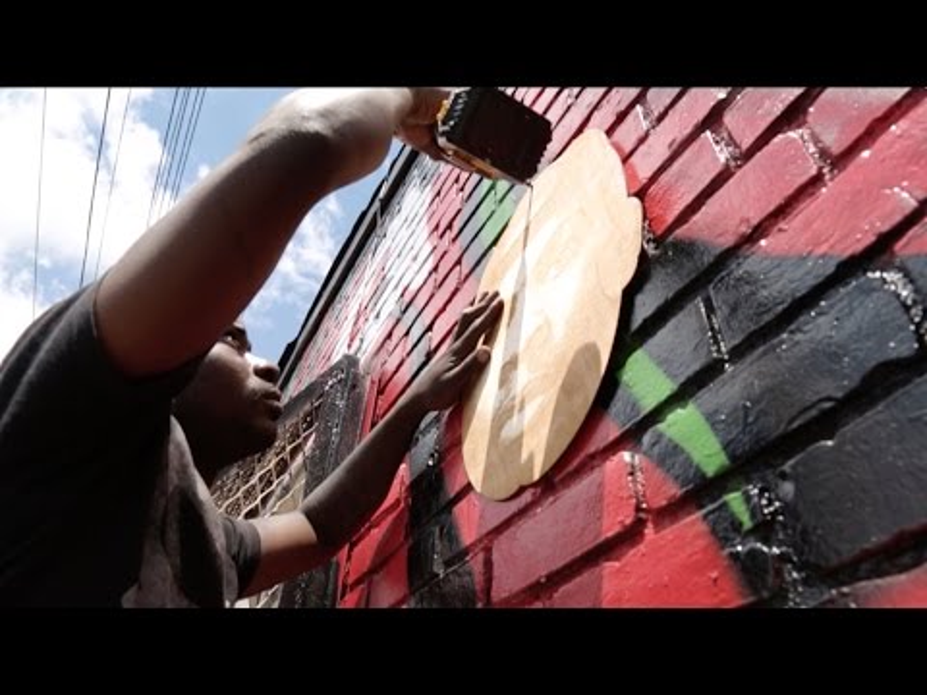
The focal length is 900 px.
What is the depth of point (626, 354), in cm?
93.4
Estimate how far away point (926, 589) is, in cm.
61.2
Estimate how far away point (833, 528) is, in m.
0.676
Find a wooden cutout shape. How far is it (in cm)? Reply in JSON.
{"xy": [553, 315], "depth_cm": 108.6}
